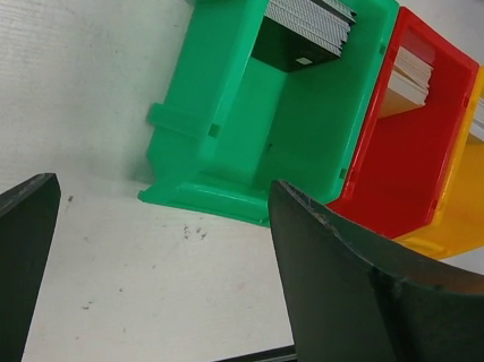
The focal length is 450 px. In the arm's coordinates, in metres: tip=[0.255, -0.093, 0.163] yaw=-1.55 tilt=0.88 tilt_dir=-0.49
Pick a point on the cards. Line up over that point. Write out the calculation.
Cards: at (314, 8)
Where the gripper would land: (48, 132)
Gap right in the picture ≈ 0.162 m
Gap up in the picture ≈ 0.081 m
Picture right, in the arm's axes = (cos(yaw), sin(yaw)) = (cos(-1.55), sin(-1.55)) = (0.021, -1.000)
Picture up, in the arm's axes = (-sin(yaw), cos(yaw)) = (1.000, 0.021)
Move = gap right × picture right + gap up × picture up = 0.162 × (0.021, -1.000) + 0.081 × (1.000, 0.021) = (0.084, -0.160) m
Goal = tip + move = (0.255, -0.093) + (0.084, -0.160) = (0.339, -0.253) m
Length of the move = √(0.084² + (-0.160)²) = 0.181 m
Lined up before moving (within 0.02 m)? 0.181 ≥ 0.02, so no
